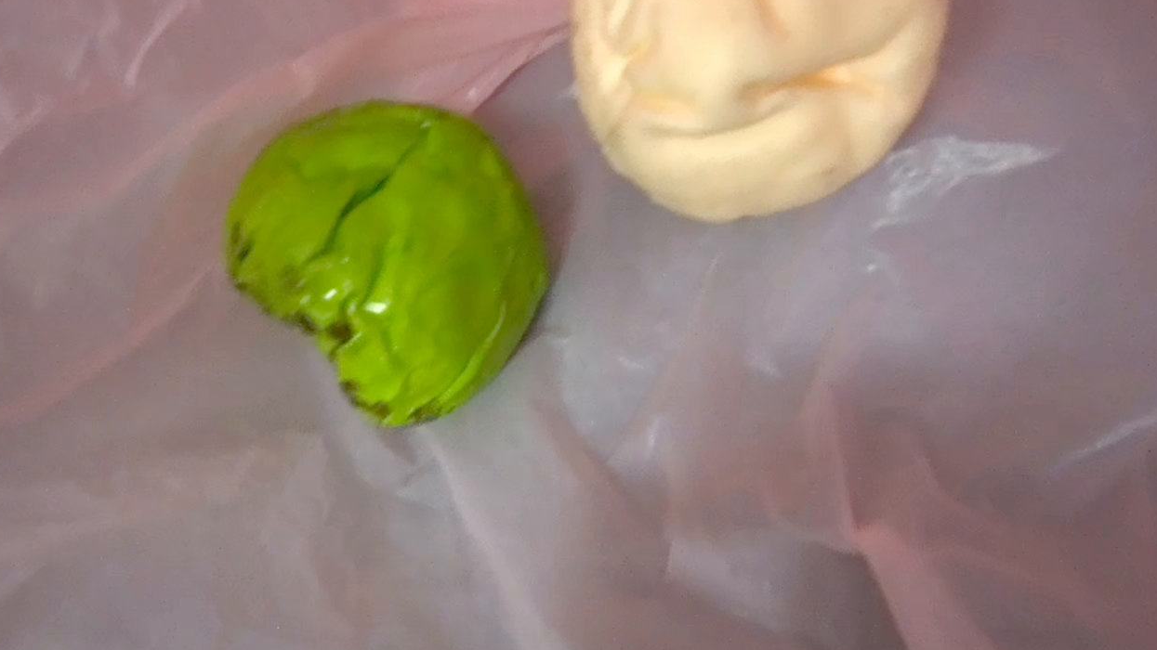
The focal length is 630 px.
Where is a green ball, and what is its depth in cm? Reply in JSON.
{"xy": [387, 266], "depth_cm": 13.2}
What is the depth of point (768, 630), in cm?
12.5
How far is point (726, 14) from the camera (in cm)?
10.1
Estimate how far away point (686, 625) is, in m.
0.133
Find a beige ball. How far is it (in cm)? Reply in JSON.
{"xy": [755, 34], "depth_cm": 10.2}
